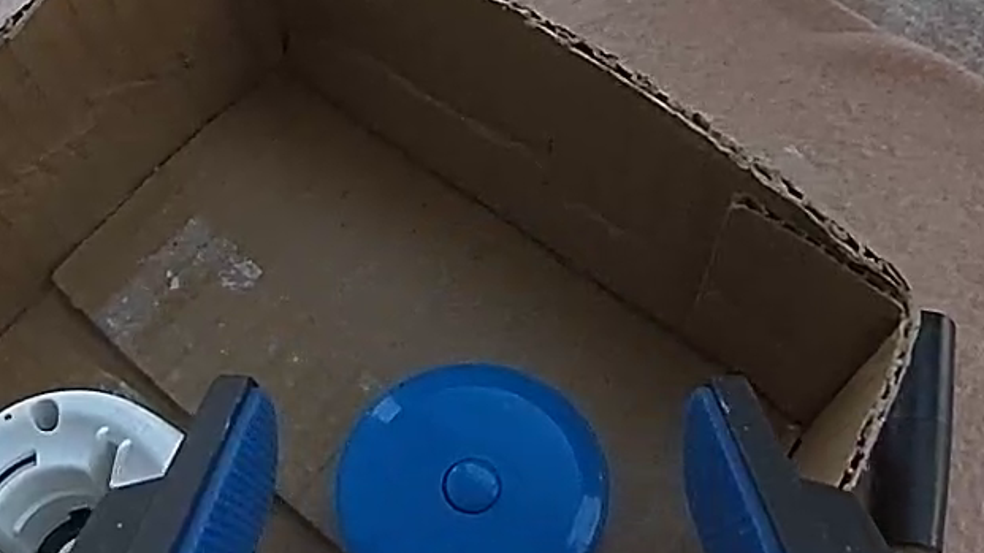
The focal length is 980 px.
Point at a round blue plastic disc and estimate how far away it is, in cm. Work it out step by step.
Location: (468, 487)
Edge pixels: (343, 451), (600, 537)
Span in the image = sqrt((600 - 343)^2 + (537 - 451)^2) = 271 px
Physical span ≈ 4.9 cm
Depth = focal length * physical span / span in the image = 980 * 4.9 / 271 = 17.7 cm
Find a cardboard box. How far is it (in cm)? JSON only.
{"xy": [265, 143], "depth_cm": 23.3}
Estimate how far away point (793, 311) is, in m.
0.165
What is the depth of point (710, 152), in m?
0.160
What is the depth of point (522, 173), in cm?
20.7
